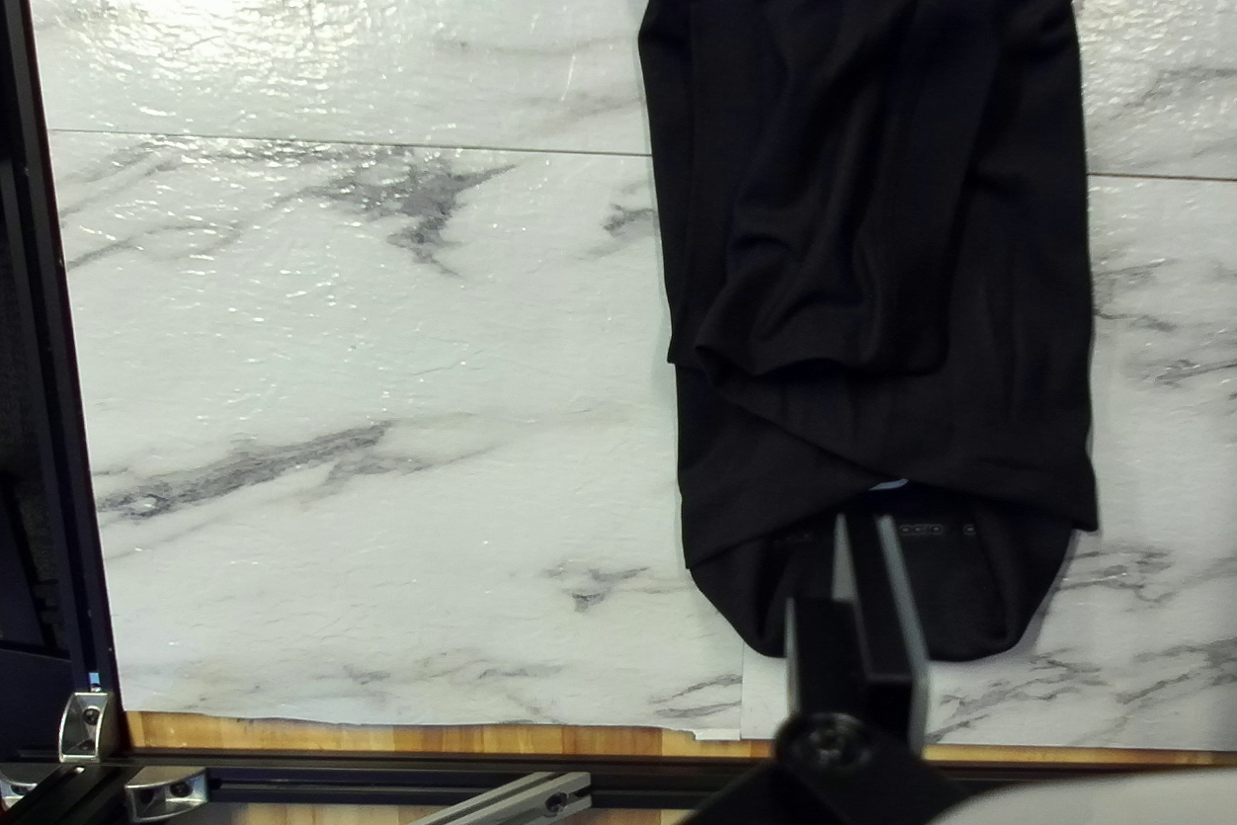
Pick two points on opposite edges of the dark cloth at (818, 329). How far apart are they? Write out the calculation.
Real size ≈ 18.6 cm
Edges: (671, 335), (1090, 318)
Size in pixels = √((1090 − 671)² + (335 − 318)²) = 419 px
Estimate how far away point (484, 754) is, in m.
0.53
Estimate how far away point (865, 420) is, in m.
0.45
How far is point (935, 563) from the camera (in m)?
0.50
